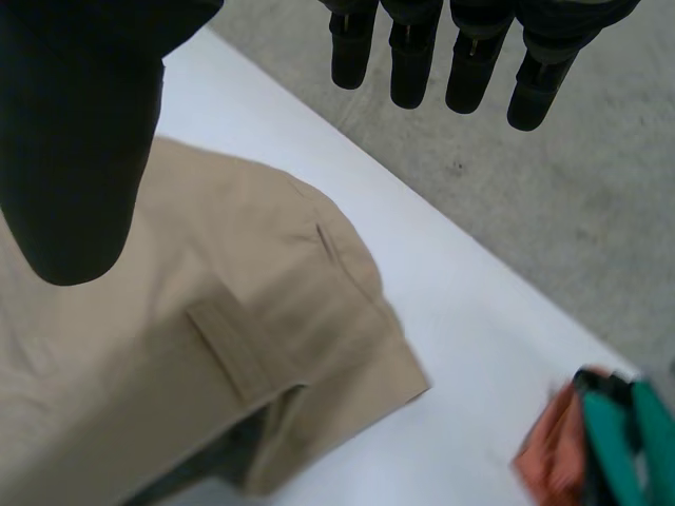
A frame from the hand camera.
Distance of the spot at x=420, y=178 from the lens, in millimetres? 680
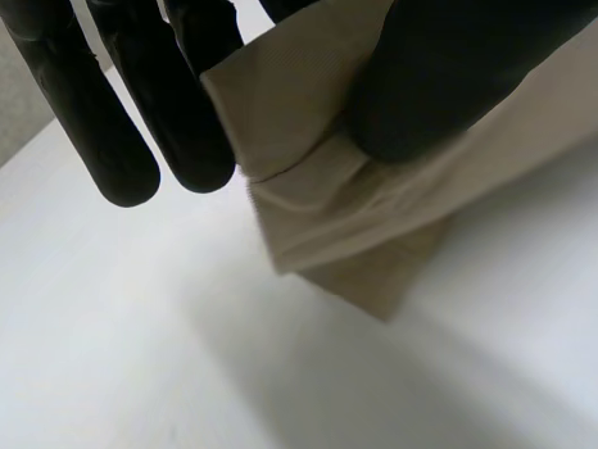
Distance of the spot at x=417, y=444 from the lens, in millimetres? 195
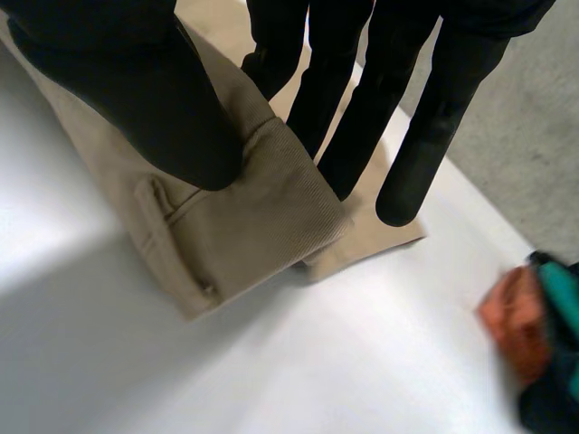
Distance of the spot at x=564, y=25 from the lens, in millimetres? 530
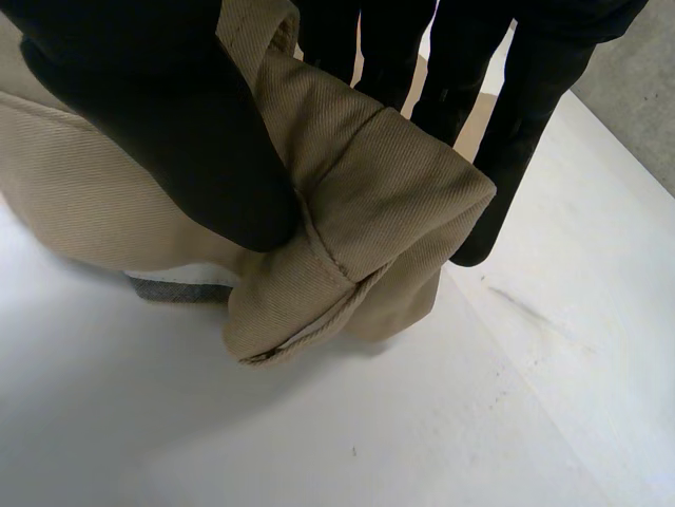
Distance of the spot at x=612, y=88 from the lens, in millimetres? 584
